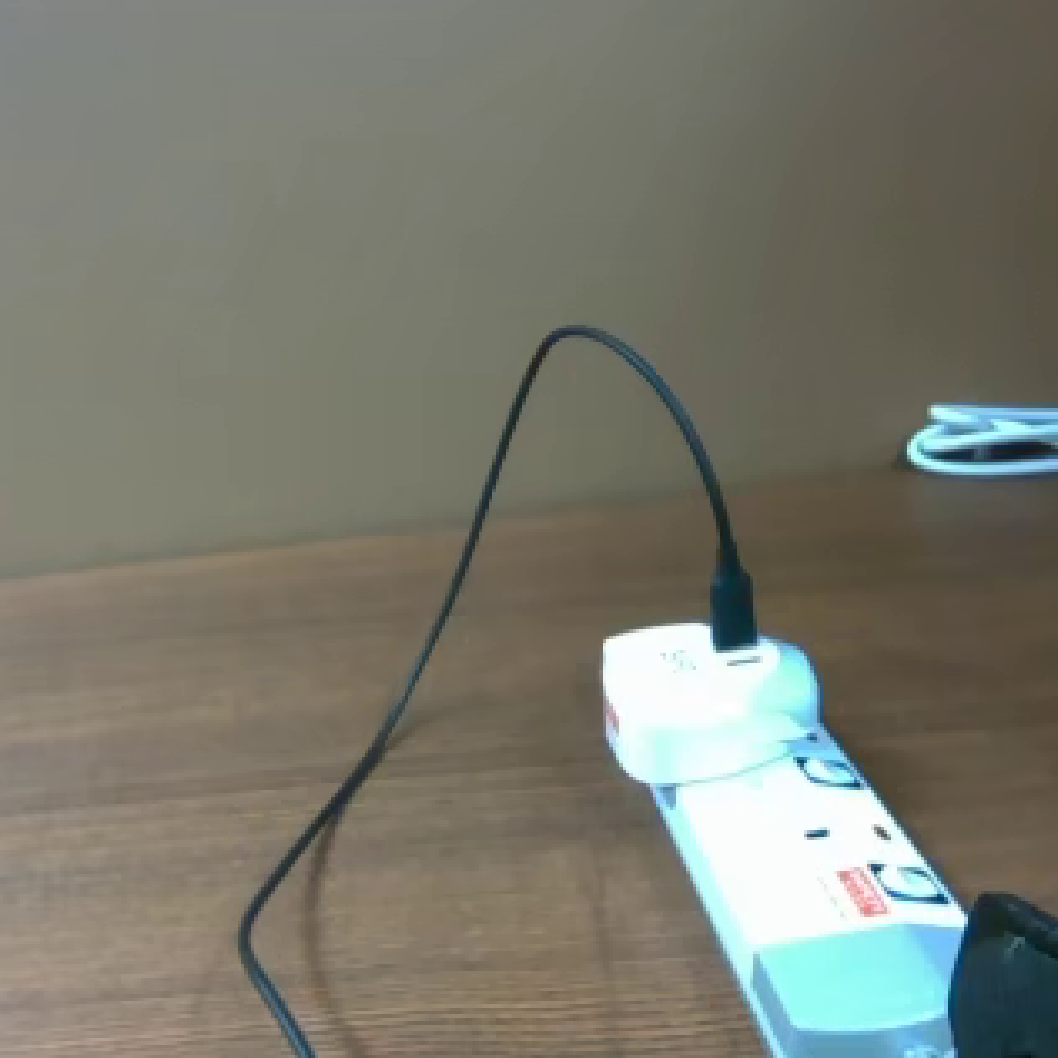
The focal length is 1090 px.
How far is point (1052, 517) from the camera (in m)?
0.557
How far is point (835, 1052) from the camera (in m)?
0.274
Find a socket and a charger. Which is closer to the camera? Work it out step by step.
Socket: pixel (795, 868), depth ≈ 32.1 cm
Charger: pixel (711, 708), depth ≈ 35.3 cm
Comparison: 32.1 < 35.3
Answer: socket
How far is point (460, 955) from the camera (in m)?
0.338
